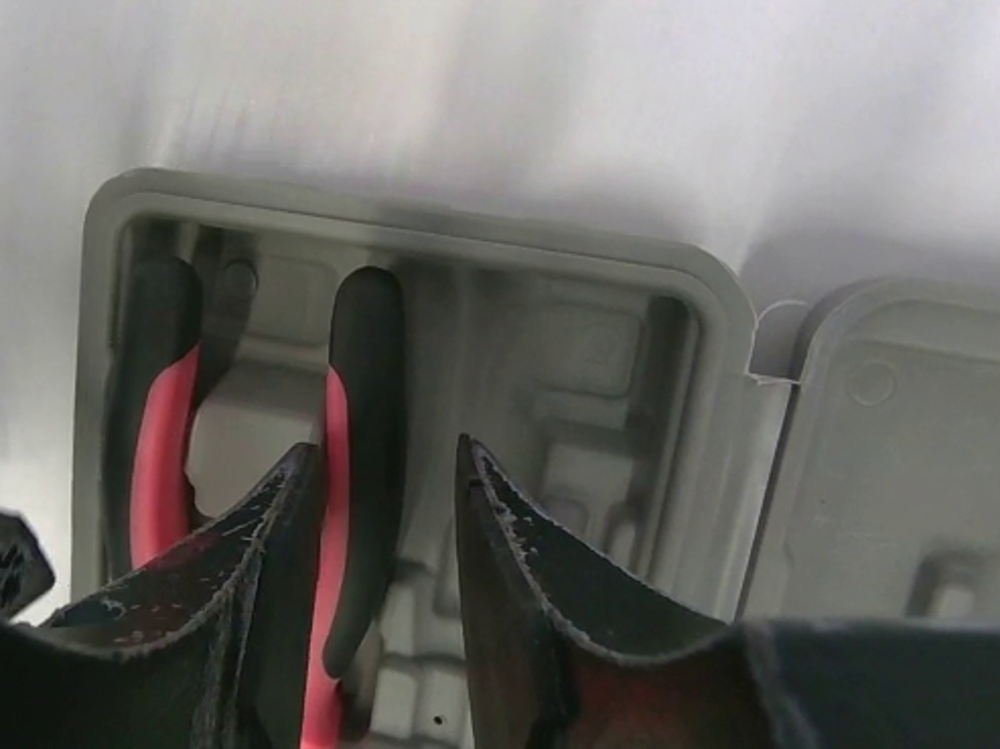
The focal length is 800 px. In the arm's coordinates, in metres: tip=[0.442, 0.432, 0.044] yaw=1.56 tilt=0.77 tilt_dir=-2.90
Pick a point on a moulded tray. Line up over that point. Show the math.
Moulded tray: pixel (573, 364)
Spot straight below the gripper: (389, 457)
Error right in the image ≈ 0.032 m
Error up in the image ≈ 0.016 m
Image right, in the arm's axes = (cos(yaw), sin(yaw)) = (cos(1.56), sin(1.56)) = (0.011, 1.000)
Image up, in the arm's axes = (-sin(yaw), cos(yaw)) = (-1.000, 0.011)
Move = error right * image right + error up * image up = 0.032 * (0.011, 1.000) + 0.016 * (-1.000, 0.011) = (-0.016, 0.032) m
Goal = tip + move = (0.442, 0.432) + (-0.016, 0.032) = (0.426, 0.464) m
Length of the move = sqrt((-0.016)^2 + 0.032^2) = 0.036 m
Lined up already (within 0.02 m)? 0.036 >= 0.02, so no
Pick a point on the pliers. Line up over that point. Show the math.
Pliers: pixel (366, 384)
Spot straight below the gripper: (389, 457)
Error right in the image ≈ -0.004 m
Error up in the image ≈ 0.014 m
Image right, in the arm's axes = (cos(yaw), sin(yaw)) = (cos(1.56), sin(1.56)) = (0.011, 1.000)
Image up, in the arm's axes = (-sin(yaw), cos(yaw)) = (-1.000, 0.011)
Move = error right * image right + error up * image up = -0.004 * (0.011, 1.000) + 0.014 * (-1.000, 0.011) = (-0.014, -0.004) m
Goal = tip + move = (0.442, 0.432) + (-0.014, -0.004) = (0.428, 0.428) m
Length of the move = sqrt((-0.014)^2 + (-0.004)^2) = 0.015 m
Lined up already (within 0.02 m)? 0.015 < 0.02, so yes
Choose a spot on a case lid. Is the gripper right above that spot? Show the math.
Case lid: pixel (917, 445)
Spot straight below the gripper: (389, 457)
Error right in the image ≈ 0.095 m
Error up in the image ≈ 0.004 m
Image right, in the arm's axes = (cos(yaw), sin(yaw)) = (cos(1.56), sin(1.56)) = (0.011, 1.000)
Image up, in the arm's axes = (-sin(yaw), cos(yaw)) = (-1.000, 0.011)
Move = error right * image right + error up * image up = 0.095 * (0.011, 1.000) + 0.004 * (-1.000, 0.011) = (-0.003, 0.095) m
Goal = tip + move = (0.442, 0.432) + (-0.003, 0.095) = (0.439, 0.527) m
Length of the move = sqrt((-0.003)^2 + 0.095^2) = 0.095 m
Lined up (within 0.02 m)? 0.095 >= 0.02, so no
